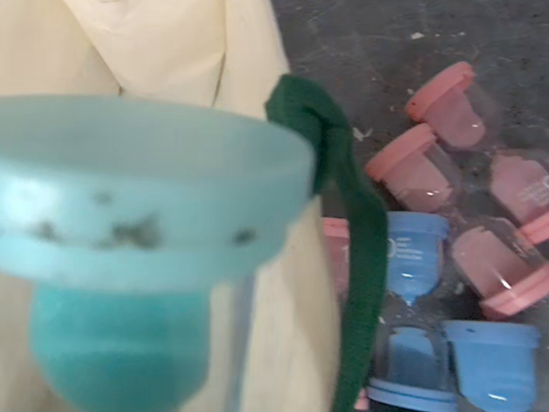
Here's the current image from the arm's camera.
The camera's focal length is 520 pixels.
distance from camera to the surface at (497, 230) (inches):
14
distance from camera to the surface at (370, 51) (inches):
16
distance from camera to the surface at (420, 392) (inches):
13
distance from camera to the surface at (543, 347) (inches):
15
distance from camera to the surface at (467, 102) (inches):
15
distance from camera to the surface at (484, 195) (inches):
15
